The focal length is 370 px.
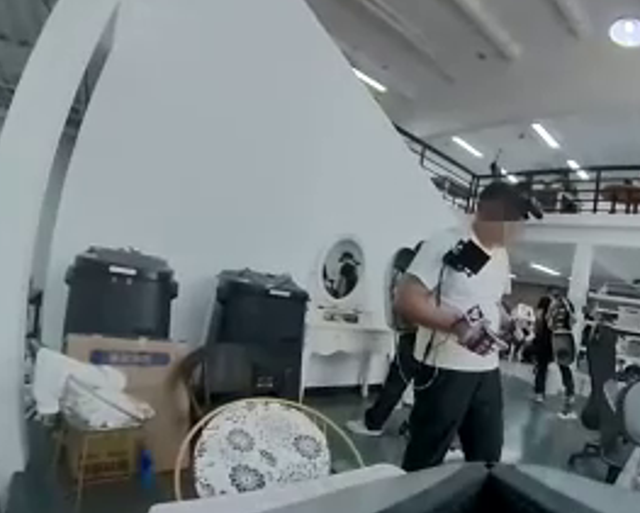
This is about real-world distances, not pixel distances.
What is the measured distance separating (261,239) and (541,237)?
13.913ft

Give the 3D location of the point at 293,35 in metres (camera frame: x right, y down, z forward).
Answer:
(-0.328, -1.830, 3.023)

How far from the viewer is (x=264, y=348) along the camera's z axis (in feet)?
7.36

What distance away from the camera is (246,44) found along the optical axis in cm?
284.5

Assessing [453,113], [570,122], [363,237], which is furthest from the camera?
[453,113]

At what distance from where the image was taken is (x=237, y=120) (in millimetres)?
2858

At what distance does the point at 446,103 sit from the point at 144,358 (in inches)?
291.16

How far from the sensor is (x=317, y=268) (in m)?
3.20

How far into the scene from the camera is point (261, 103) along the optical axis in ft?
9.64

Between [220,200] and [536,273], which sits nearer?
[220,200]

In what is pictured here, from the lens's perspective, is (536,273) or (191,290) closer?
(191,290)

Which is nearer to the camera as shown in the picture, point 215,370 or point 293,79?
point 215,370

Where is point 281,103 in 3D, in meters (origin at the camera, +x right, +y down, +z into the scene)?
(-0.356, -1.210, 3.015)

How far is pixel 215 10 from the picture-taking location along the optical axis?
2701mm

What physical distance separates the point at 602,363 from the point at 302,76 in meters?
3.35

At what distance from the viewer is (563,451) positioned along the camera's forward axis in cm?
244.0

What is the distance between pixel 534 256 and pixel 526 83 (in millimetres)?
3291

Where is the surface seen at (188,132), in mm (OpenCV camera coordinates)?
(-946, -853, 2699)

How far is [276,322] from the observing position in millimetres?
2307

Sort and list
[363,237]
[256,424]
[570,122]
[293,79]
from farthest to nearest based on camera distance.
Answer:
[570,122]
[363,237]
[293,79]
[256,424]

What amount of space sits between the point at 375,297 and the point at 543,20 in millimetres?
5580

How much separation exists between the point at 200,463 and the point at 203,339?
1882mm

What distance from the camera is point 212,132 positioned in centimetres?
278.0
